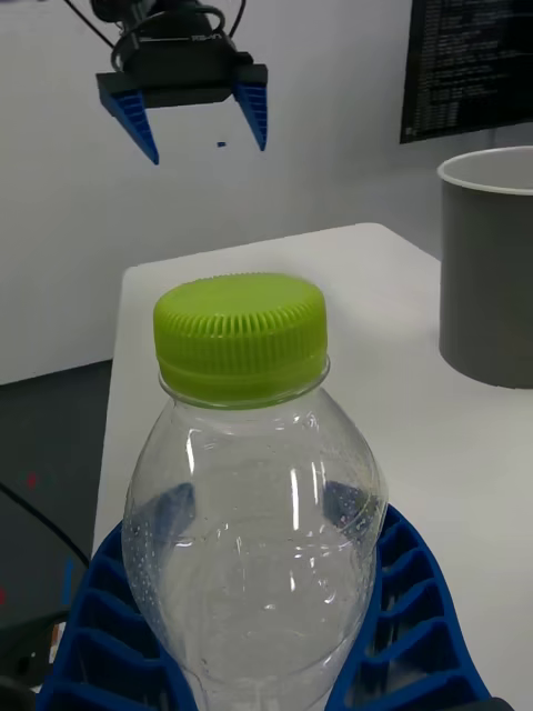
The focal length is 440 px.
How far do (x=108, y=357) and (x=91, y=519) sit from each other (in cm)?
82.2

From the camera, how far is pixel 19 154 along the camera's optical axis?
4.768 feet

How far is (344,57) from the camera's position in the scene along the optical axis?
5.226 ft

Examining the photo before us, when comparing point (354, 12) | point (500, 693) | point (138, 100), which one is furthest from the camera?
point (354, 12)

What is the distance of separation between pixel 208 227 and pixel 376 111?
2.679 feet

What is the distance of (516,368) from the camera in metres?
0.487

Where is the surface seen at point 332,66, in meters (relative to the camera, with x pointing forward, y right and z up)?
(1.598, 0.262, 1.085)

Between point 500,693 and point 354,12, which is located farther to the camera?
point 354,12

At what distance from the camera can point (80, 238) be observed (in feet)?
5.422

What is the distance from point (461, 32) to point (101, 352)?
5.753ft

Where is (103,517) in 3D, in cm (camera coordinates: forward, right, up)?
(41.5, -15.1, -15.1)

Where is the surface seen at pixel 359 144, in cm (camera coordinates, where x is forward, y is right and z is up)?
(177.7, 39.9, 87.8)

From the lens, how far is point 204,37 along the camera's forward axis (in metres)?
0.425

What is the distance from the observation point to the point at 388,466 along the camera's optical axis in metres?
0.436

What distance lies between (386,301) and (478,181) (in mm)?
230

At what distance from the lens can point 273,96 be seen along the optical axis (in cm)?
159.4

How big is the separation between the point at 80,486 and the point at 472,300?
1.339m

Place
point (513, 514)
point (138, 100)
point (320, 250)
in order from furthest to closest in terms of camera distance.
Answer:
1. point (320, 250)
2. point (138, 100)
3. point (513, 514)

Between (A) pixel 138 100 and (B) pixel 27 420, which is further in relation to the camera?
(B) pixel 27 420

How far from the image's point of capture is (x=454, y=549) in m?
0.358

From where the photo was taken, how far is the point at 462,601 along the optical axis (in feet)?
1.058

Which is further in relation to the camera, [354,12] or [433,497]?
[354,12]

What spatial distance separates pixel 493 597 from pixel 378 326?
0.402 metres
